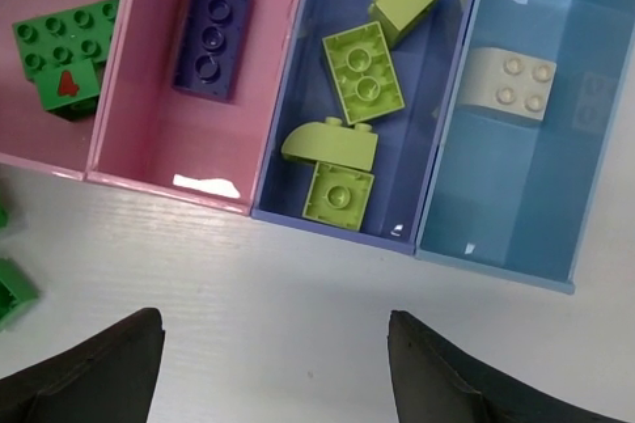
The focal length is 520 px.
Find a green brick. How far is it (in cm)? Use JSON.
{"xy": [358, 56], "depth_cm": 27.8}
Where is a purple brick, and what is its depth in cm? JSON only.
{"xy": [219, 11], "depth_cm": 27.9}
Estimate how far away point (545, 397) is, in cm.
8.6
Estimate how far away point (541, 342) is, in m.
0.303
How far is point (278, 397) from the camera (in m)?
0.306
